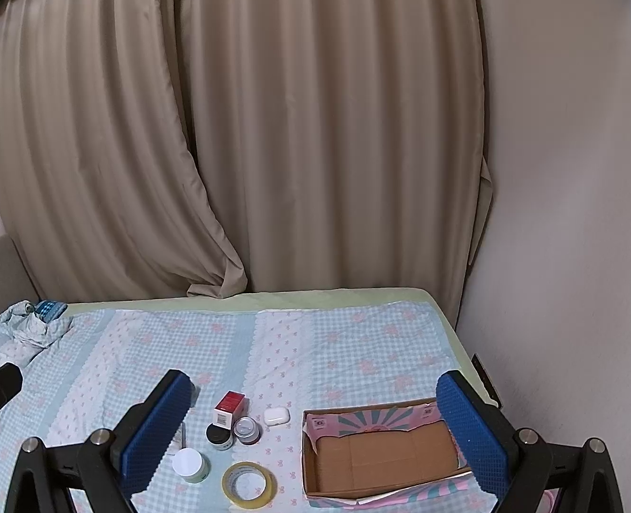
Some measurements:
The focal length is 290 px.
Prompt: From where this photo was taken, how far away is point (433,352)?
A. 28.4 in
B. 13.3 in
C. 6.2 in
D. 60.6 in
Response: A.

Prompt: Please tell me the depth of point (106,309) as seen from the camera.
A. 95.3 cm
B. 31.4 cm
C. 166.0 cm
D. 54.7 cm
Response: A.

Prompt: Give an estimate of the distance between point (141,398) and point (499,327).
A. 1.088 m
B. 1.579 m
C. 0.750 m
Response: A.

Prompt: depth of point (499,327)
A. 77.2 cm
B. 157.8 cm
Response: A.

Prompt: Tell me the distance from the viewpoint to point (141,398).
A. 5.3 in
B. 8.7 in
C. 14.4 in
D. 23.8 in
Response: D.

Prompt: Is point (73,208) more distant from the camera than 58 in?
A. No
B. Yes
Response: A.

